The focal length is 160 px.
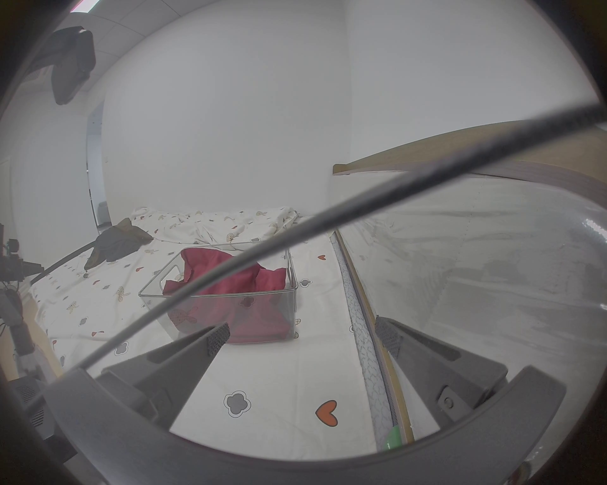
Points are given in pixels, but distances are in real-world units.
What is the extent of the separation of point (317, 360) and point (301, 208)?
115.0cm

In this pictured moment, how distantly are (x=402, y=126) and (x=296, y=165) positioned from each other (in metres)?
0.898

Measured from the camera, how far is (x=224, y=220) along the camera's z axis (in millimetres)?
1061

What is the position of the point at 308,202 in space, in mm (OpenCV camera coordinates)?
(48, -326, 1293)

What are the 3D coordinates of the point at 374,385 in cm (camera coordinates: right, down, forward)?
(12.3, 24.4, 21.6)

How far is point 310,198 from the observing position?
128.2 centimetres

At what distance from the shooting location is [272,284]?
390 mm

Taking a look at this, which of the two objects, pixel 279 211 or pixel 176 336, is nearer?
pixel 176 336

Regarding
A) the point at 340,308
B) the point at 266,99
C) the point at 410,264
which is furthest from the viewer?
the point at 266,99

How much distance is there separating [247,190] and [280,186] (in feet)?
0.913

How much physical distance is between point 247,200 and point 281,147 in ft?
1.643

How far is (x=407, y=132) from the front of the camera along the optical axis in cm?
38.4

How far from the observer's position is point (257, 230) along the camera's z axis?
79.8 cm

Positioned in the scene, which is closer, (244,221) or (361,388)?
(361,388)

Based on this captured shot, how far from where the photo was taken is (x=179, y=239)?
2.795ft

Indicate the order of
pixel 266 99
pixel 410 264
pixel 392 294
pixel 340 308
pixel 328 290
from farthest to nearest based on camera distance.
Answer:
1. pixel 266 99
2. pixel 328 290
3. pixel 340 308
4. pixel 392 294
5. pixel 410 264

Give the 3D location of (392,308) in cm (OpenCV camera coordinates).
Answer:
(15.0, 10.9, 24.5)

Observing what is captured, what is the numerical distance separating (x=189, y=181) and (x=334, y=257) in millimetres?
1408

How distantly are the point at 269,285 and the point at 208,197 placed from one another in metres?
1.268

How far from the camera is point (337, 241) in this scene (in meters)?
0.843

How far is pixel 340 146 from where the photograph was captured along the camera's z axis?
1131 millimetres

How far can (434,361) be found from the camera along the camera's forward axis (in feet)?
0.147

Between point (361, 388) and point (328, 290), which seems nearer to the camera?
point (361, 388)
